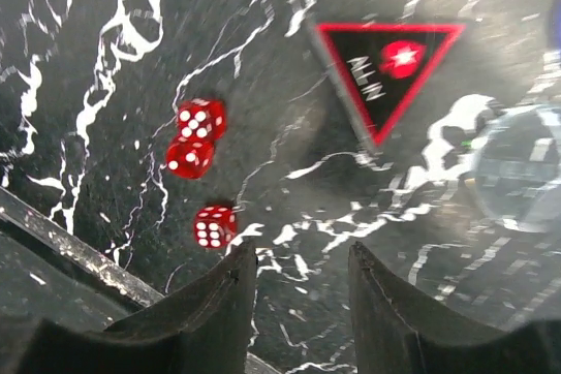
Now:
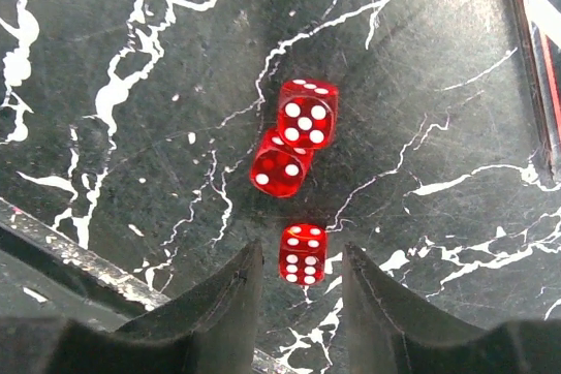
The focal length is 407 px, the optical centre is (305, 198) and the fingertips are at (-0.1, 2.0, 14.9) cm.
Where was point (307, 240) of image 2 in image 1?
[214, 215]
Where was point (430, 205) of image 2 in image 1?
[301, 186]
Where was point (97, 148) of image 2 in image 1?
[77, 155]
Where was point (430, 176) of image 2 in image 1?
[296, 163]
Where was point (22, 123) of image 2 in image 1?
[31, 140]
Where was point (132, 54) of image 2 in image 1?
[97, 90]
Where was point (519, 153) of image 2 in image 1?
[349, 143]
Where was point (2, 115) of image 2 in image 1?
[19, 135]
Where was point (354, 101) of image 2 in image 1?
[235, 113]
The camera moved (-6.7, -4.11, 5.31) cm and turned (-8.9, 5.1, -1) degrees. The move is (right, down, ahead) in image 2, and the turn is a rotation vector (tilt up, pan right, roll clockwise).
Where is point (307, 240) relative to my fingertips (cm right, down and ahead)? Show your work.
Match in image 1: (214, 215)
Lens distortion: small
Without the rotation = (214, 215) rotated by (8.9, -5.1, 1) degrees = (175, 149)
Parallax in x = 175 − 307 = -132 px
Pixels from centre = 175 − 305 = -130 px
Depth = (focal length × move right − pixels from centre × move ahead) / parallax = (407 × (-6.7) − (-130) × 5.31) / (-132) = (-2726.9 − (-690.3)) / (-132) = -2036.6 / (-132) = 15.4 cm
Right of the camera = (x − centre x) × depth / focal length = (307 − 305) × 15.4 / 407 = 0.1 cm
Down from the camera = (y − centre y) × depth / focal length = (240 − 198) × 15.4 / 407 = 1.6 cm
From the fingertips = (right, down, depth) − fingertips = (0.1, 1.6, 15.4) − (-0.1, 2.0, 14.9) = (0.2, -0.4, 0.5) cm
Would the fingertips close on that exact spot? maybe
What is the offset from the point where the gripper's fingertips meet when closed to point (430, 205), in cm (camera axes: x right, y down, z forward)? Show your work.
Match in image 1: (301, 186)
Lens distortion: small
Without the rotation = (301, 186) rotated by (8.9, -5.1, 1) degrees = (265, 121)
Parallax in x = 265 − 430 = -165 px
Pixels from centre = 265 − 305 = -40 px
Depth = (focal length × move right − pixels from centre × move ahead) / parallax = (407 × (-6.7) − (-40) × 5.31) / (-165) = (-2726.9 − (-212.4)) / (-165) = -2514.5 / (-165) = 15.2 cm
Right of the camera = (x − centre x) × depth / focal length = (430 − 305) × 15.2 / 407 = 4.7 cm
Down from the camera = (y − centre y) × depth / focal length = (205 − 198) × 15.2 / 407 = 0.3 cm
From the fingertips = (right, down, depth) − fingertips = (4.7, 0.3, 15.2) − (-0.1, 2.0, 14.9) = (4.8, -1.7, 0.3) cm
Would the fingertips close on that exact spot? no
